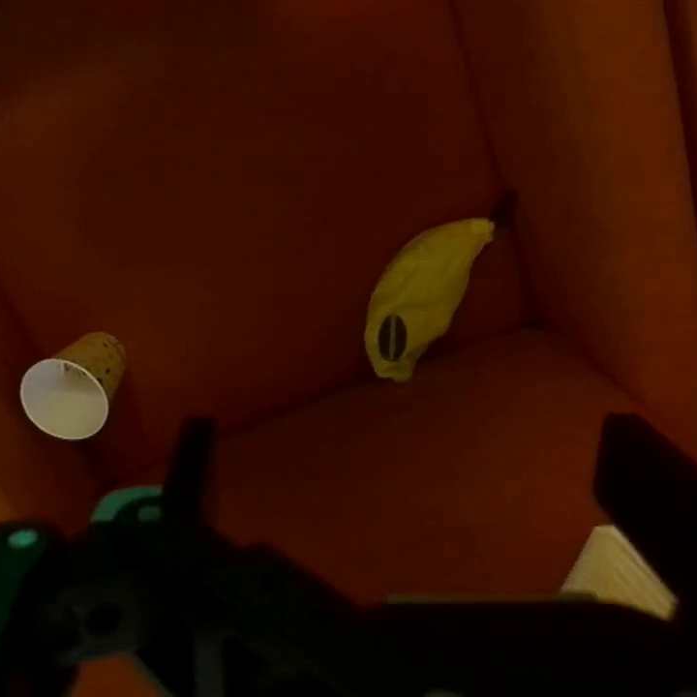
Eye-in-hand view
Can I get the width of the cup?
0.109m
